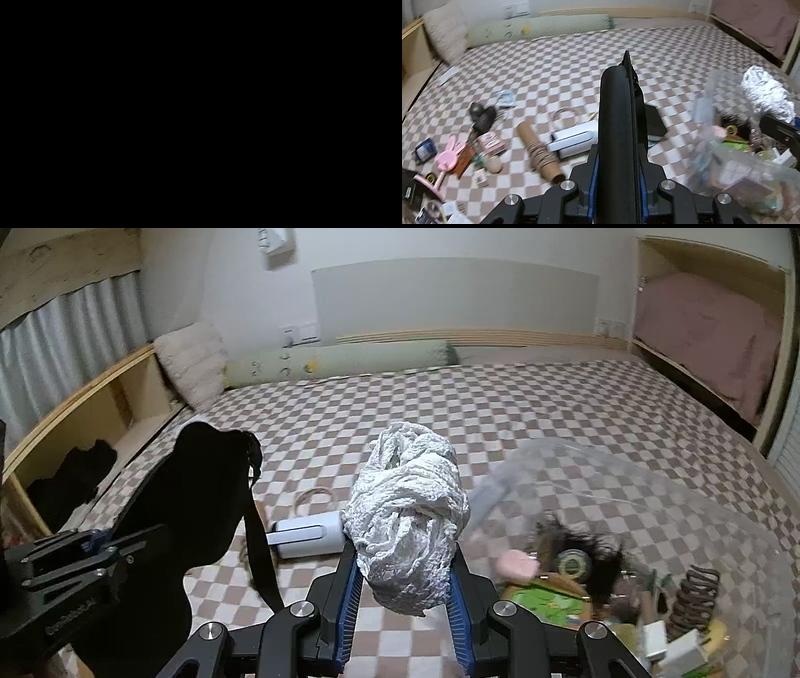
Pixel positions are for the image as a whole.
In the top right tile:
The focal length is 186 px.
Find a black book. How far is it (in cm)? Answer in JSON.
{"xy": [655, 123], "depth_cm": 46.7}
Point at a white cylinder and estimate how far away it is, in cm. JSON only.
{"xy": [574, 140], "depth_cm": 40.3}
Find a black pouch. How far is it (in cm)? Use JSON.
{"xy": [617, 124], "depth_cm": 10.5}
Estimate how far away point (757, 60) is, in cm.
89.3
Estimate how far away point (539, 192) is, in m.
0.348
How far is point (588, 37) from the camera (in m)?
0.958
